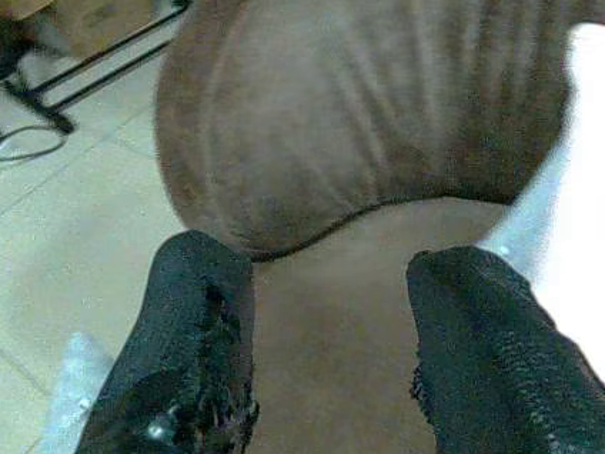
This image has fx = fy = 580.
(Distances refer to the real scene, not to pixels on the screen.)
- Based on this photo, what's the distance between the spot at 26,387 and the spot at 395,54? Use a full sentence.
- The distance of the spot at 26,387 from the spot at 395,54 is about 86.0 centimeters.
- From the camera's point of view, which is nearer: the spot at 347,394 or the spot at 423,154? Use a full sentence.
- Out of the spot at 347,394 and the spot at 423,154, closest to the camera is the spot at 347,394.
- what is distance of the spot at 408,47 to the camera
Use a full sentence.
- In camera coordinates, the spot at 408,47 has a depth of 58.4 centimeters.
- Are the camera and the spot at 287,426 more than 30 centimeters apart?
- yes
